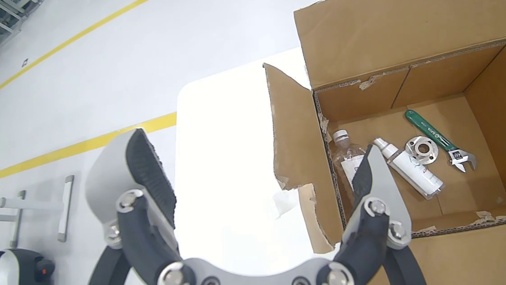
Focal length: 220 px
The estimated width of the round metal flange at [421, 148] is 2.2 in.
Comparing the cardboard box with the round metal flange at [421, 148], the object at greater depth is the round metal flange.
